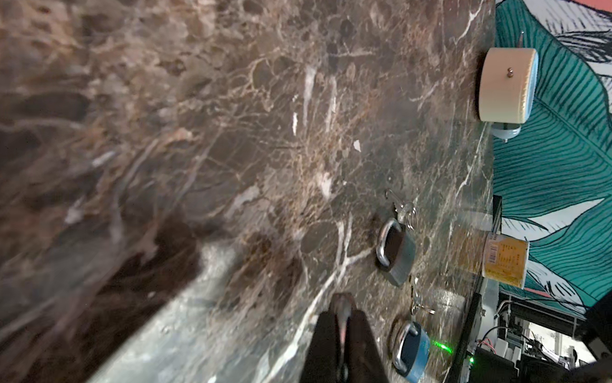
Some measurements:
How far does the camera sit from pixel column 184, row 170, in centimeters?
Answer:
~9.5 centimeters
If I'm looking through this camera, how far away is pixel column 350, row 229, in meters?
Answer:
~0.171 meters
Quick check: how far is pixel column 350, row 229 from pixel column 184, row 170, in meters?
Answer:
~0.100 meters
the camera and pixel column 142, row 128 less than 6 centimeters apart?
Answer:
no
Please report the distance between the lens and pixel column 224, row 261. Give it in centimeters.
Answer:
~11.2 centimeters
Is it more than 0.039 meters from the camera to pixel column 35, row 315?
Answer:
yes
